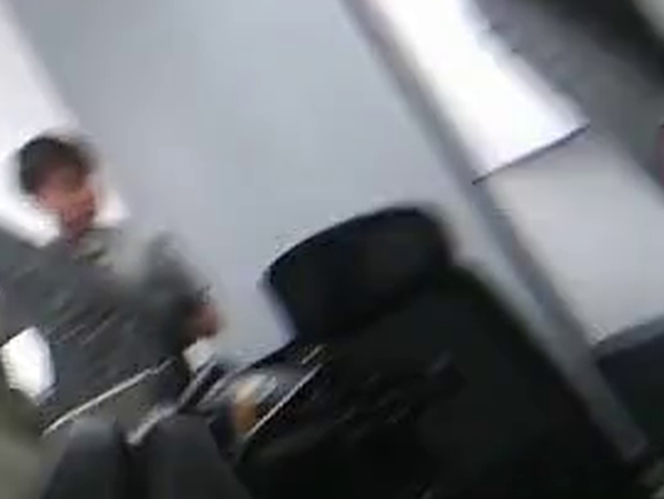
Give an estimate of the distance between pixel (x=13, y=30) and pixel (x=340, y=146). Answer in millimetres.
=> About 1053 mm
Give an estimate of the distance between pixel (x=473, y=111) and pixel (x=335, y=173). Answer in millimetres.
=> About 393 mm
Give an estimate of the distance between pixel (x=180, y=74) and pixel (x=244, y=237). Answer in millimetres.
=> About 463 mm
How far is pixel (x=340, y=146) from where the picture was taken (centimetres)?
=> About 301.8 cm
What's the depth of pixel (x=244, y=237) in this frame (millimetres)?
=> About 3209 mm
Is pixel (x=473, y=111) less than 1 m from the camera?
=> No
